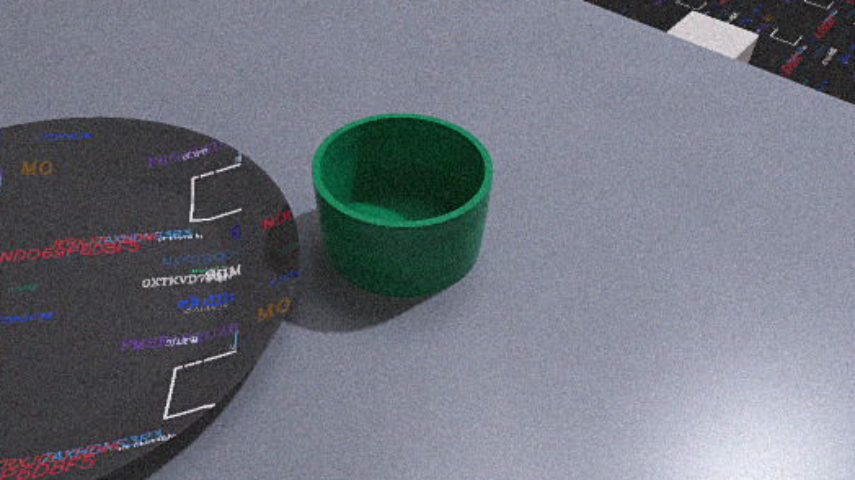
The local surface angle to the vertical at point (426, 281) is 4°.
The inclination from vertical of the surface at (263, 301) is 69°.
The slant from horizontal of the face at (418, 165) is 87°.
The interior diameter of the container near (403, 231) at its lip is 7.4 centimetres.
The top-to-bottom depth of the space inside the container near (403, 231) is 4.2 centimetres.
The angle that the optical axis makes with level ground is 44°.
